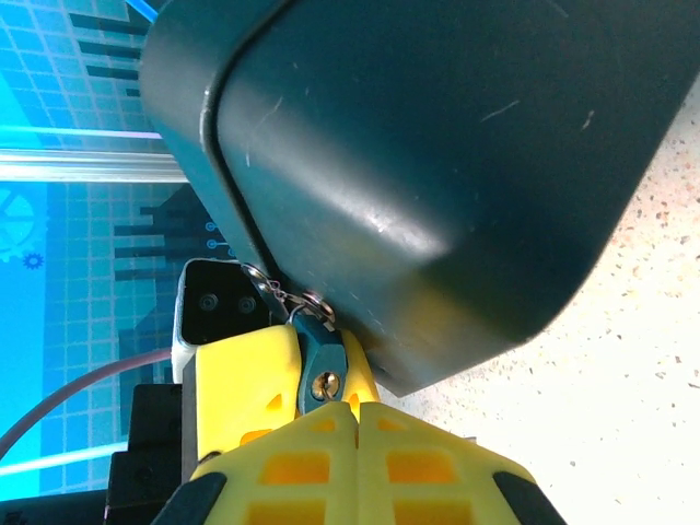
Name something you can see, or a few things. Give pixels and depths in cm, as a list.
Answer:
- round brass keyhole (319, 383): 11.5 cm
- padlock (319, 354): 11.3 cm

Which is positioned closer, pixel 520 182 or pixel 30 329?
pixel 520 182

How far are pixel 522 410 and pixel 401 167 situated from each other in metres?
0.22

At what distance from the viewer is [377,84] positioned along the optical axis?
0.210 feet

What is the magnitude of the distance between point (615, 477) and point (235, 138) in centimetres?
21.6

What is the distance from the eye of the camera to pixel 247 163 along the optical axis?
0.07 metres

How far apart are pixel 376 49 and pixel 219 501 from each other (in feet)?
0.23

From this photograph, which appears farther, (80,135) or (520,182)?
(80,135)

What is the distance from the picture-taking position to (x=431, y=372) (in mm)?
114

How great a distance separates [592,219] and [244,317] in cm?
17.1

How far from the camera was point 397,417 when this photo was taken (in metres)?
0.08

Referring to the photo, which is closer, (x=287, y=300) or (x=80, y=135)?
(x=287, y=300)

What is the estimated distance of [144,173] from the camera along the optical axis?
2.680 ft

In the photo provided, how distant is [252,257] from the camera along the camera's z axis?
125 millimetres

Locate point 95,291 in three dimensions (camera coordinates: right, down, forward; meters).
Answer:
(-0.451, 0.043, 0.749)

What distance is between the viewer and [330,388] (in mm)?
116

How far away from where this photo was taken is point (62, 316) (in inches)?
28.41

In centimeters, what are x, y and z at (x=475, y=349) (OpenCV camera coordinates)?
(2.3, 1.5, 8.0)
